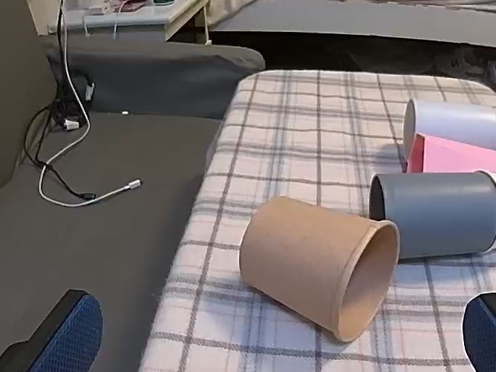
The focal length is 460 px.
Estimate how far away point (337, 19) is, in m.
1.64
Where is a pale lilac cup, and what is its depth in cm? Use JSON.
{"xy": [454, 122], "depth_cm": 45.3}
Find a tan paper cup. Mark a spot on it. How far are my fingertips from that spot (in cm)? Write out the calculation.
Where the fingertips would meet: at (278, 287), depth ~ 13.1 cm
Tan paper cup: at (318, 266), depth ~ 28.1 cm
Forward = object depth - fingertip depth = 28.1 - 13.1 = 15.0 cm
Right of the fingertips ~ 2.5 cm
Down from the fingertips ~ 2.7 cm
Total distance = sqrt(forward**2 + right**2 + down**2) = sqrt(15.0**2 + 2.5**2 + 2.7**2) = 15.4 cm
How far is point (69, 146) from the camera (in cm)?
91.2
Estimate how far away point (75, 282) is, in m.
0.62
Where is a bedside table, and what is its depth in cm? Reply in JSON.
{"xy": [145, 15], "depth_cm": 117.6}
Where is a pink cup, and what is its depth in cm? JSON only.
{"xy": [454, 157], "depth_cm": 40.2}
